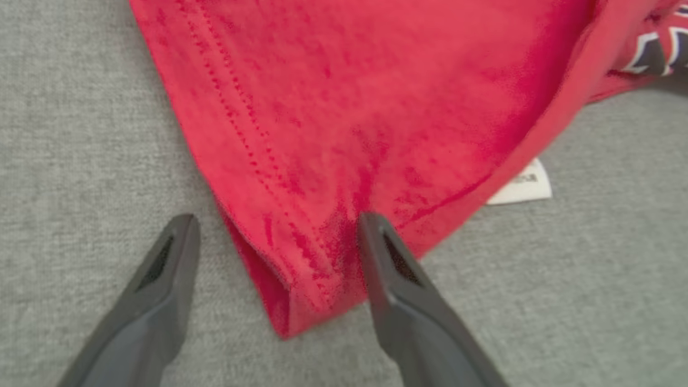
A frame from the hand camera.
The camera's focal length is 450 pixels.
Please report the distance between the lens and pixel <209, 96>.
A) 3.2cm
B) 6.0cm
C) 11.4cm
C) 11.4cm
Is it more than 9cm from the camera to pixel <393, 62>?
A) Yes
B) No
A) Yes
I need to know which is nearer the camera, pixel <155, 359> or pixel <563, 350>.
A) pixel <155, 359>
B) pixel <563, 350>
A) pixel <155, 359>
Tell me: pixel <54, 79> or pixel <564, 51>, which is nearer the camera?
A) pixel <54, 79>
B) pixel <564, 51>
A) pixel <54, 79>
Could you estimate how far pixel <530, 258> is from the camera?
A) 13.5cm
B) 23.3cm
A) 13.5cm
